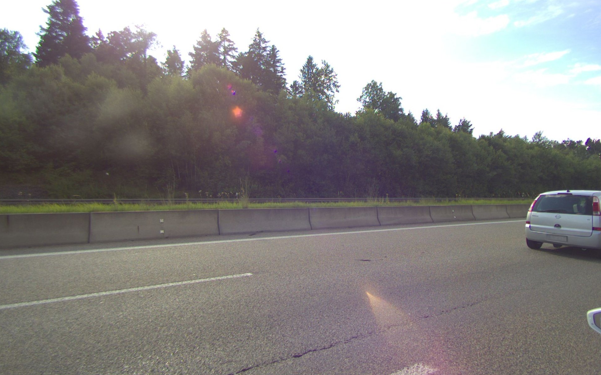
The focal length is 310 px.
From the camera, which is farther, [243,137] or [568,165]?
[568,165]

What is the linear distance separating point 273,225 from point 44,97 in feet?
95.3

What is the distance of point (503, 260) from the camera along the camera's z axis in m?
6.82

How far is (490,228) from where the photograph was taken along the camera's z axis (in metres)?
12.2

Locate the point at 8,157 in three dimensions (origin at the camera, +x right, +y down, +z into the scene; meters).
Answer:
(-24.30, -2.39, 25.95)

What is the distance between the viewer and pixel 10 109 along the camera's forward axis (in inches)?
1061

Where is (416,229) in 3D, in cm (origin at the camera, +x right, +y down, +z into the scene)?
(435, 152, 1157)

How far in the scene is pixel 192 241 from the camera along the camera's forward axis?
8.54 meters

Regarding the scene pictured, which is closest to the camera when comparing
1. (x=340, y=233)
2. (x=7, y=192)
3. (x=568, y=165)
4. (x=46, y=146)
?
(x=340, y=233)

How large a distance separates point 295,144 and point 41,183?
23.8m

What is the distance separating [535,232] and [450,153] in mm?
49828

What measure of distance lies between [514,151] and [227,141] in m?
56.2

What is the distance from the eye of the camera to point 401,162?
4528 centimetres

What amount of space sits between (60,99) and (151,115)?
11.2 meters

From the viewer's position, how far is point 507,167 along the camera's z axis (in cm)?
5514

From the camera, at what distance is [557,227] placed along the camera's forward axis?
6954 mm

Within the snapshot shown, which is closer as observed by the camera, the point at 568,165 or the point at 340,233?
the point at 340,233

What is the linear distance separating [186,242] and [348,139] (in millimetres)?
31639

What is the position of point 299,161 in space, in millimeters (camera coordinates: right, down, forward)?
(-122, -3066, 37313)

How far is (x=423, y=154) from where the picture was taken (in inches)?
2064

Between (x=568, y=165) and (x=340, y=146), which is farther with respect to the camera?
(x=568, y=165)

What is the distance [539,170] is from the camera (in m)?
65.3

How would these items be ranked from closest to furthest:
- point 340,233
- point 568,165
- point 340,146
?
point 340,233 < point 340,146 < point 568,165
